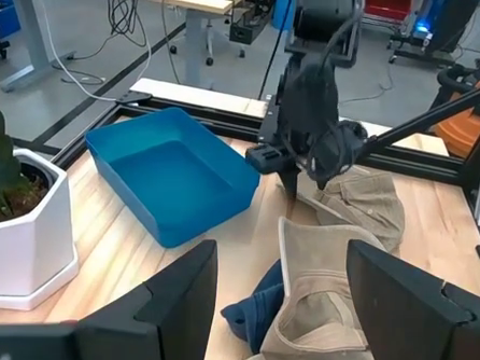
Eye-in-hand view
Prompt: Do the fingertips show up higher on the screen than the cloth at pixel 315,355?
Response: yes

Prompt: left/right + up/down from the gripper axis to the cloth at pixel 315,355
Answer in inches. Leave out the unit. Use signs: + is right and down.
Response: [+1.9, +7.7]

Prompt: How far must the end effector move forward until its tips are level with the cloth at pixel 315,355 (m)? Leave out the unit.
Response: 0.160

